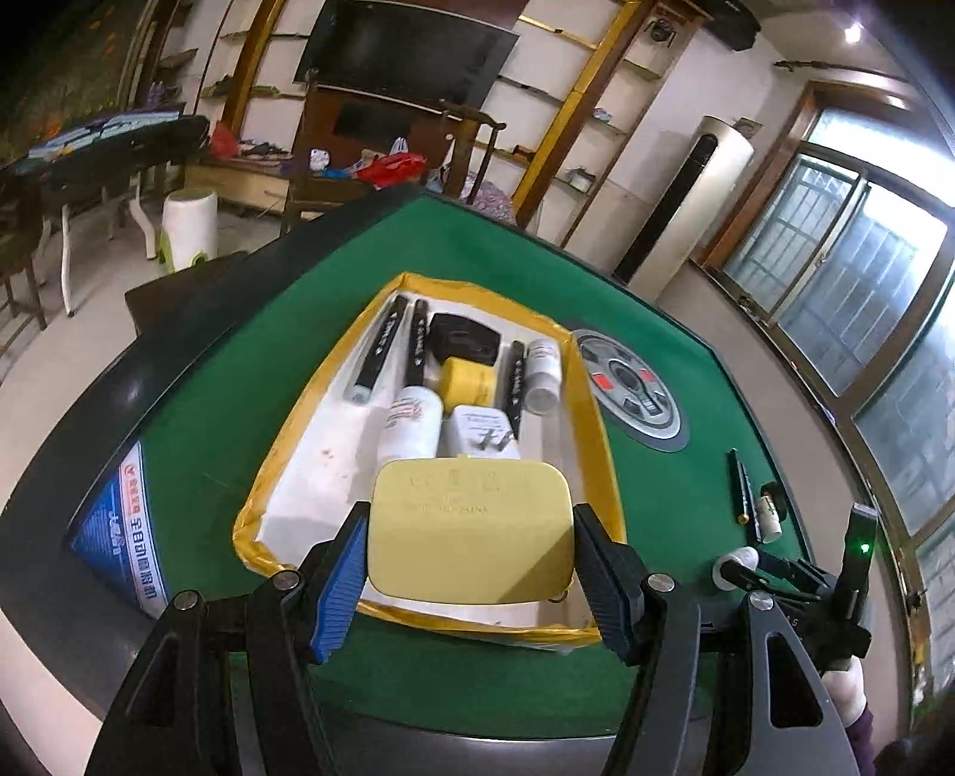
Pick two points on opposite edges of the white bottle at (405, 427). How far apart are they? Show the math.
Real size ≈ 3.3 cm
Edge pixels: (384, 424), (439, 434)
Size in the image = √((439 − 384)² + (434 − 424)²) = 56 px
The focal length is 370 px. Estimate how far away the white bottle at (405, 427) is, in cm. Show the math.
Depth = focal length × real size ÷ size in the image = 370 × 3.3 ÷ 56 = 21.8 cm
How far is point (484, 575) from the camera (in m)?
0.099
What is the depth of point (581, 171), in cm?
176.3
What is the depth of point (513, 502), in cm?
10.6
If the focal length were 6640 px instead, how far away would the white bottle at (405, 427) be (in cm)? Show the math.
Depth = focal length × real size ÷ size in the image = 6640 × 3.3 ÷ 56 = 391.3 cm
